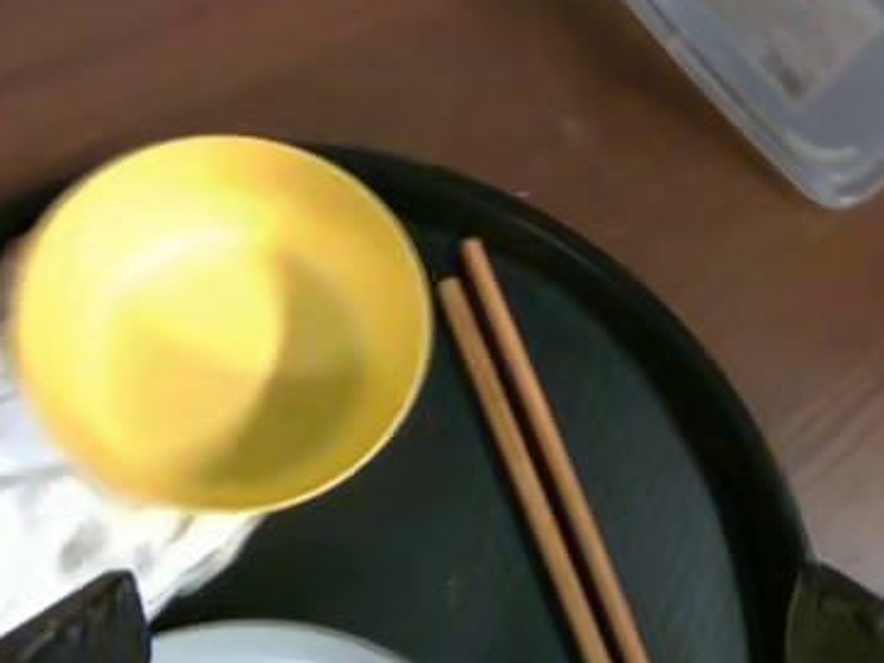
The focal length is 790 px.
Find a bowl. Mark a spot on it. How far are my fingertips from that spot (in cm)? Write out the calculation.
Where the fingertips would meet: pixel (463, 611), depth ~ 9.5 cm
Bowl: pixel (219, 329), depth ~ 27.8 cm
Forward = object depth - fingertip depth = 27.8 - 9.5 = 18.3 cm
Right of the fingertips ~ -8.8 cm
Down from the fingertips ~ -3.5 cm
Distance = sqrt(forward**2 + right**2 + down**2) = sqrt(18.3**2 + (-8.8)**2 + (-3.5)**2) = 20.6 cm
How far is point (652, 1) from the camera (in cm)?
37.8
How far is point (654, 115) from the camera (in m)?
0.376
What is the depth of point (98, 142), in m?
0.300
